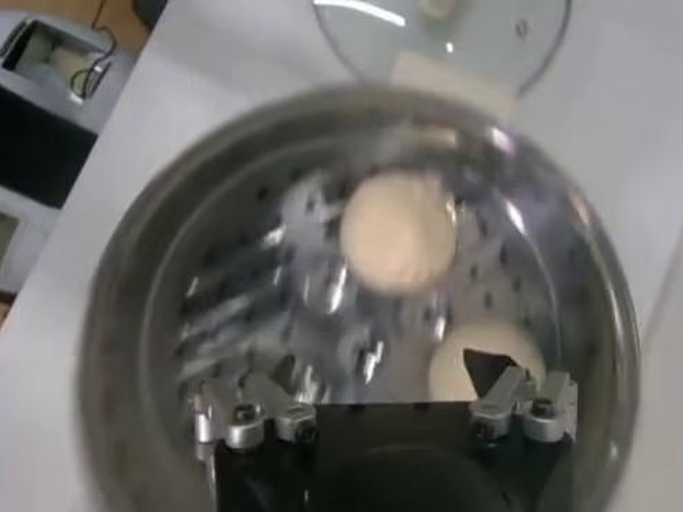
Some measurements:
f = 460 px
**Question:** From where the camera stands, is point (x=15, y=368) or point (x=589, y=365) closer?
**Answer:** point (x=589, y=365)

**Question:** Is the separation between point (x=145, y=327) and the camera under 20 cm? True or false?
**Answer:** False

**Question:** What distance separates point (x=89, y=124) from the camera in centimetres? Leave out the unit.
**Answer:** 101.6

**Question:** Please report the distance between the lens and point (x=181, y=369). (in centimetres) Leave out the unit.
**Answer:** 30.4

